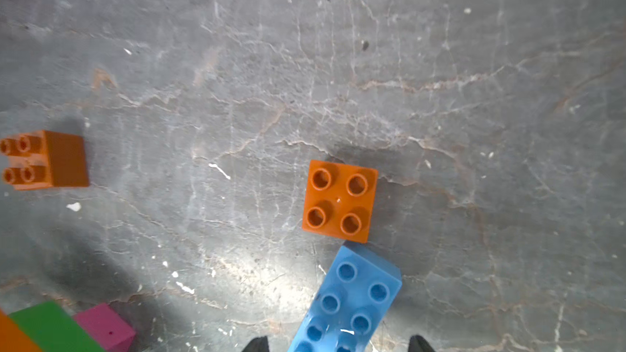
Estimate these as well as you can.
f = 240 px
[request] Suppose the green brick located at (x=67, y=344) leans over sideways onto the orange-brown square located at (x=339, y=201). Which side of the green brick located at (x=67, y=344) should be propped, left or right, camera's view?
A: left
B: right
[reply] B
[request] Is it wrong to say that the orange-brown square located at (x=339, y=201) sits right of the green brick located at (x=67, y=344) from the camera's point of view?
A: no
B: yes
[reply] A
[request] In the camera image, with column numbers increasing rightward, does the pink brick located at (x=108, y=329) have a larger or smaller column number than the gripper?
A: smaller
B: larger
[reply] A
